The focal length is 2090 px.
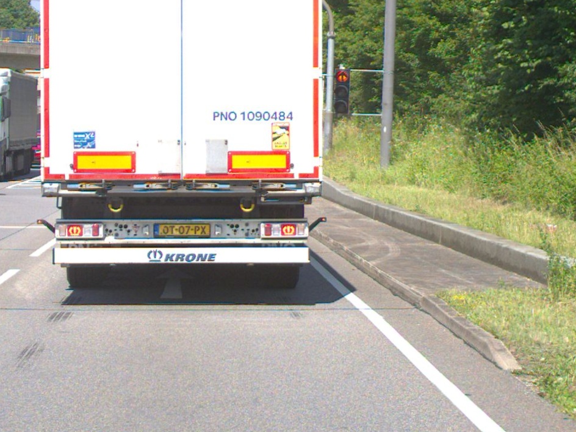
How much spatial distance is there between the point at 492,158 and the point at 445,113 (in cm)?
1474

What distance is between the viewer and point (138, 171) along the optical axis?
18.7 meters

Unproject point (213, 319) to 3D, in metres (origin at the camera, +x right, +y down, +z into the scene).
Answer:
(-0.64, 0.88, 17.88)

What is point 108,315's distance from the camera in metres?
18.4

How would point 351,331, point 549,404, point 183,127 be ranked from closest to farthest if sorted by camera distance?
point 549,404 < point 351,331 < point 183,127

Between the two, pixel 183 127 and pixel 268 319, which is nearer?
pixel 268 319

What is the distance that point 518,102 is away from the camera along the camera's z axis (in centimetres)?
3879

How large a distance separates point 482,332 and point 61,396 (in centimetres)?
466

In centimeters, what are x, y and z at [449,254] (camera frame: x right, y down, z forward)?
(202, 47, 2629)

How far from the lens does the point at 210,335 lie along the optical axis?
16313 millimetres

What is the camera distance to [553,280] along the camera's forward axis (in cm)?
2133

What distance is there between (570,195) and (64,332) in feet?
52.2

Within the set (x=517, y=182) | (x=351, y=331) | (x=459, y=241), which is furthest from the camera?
(x=517, y=182)

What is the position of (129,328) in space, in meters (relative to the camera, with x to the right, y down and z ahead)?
(-1.28, 0.90, 16.89)

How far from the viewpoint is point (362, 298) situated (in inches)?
794

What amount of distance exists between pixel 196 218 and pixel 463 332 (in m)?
4.67

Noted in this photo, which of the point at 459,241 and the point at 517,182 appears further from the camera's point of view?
the point at 517,182

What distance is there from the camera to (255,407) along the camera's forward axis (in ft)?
38.8

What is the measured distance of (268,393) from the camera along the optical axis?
41.1 feet

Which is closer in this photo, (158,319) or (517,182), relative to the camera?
(158,319)

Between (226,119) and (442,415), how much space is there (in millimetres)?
7559

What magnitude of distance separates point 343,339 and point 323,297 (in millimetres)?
4524

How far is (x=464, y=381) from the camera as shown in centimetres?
1338
